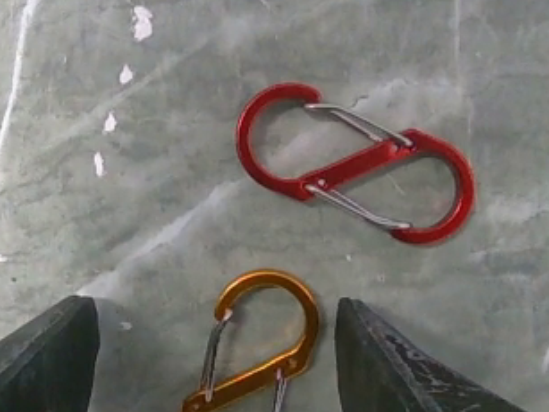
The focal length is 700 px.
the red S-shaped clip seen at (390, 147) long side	0.05 m
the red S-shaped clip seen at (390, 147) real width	0.02 m
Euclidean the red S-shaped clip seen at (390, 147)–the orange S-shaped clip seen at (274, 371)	0.05 m
